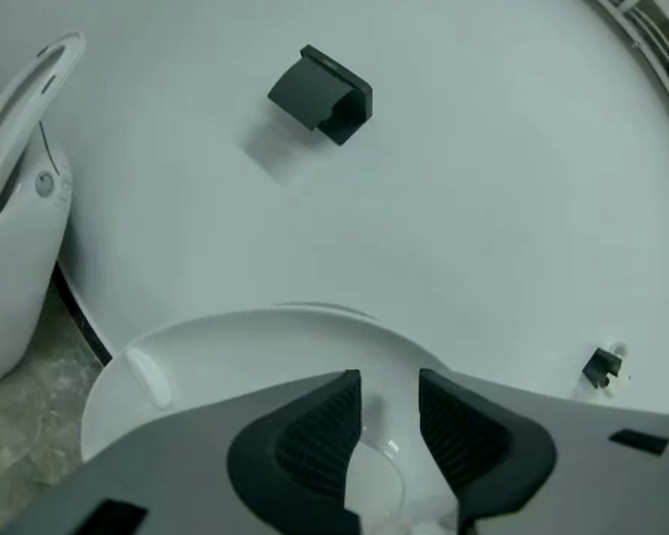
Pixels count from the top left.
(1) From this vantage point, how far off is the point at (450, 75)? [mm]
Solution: About 397 mm
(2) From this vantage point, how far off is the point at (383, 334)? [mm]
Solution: About 221 mm
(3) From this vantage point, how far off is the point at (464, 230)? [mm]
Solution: About 432 mm
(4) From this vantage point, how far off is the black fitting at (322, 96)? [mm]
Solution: About 351 mm
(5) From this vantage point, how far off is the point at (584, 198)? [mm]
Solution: About 368 mm
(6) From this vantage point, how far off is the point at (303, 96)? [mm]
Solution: About 359 mm
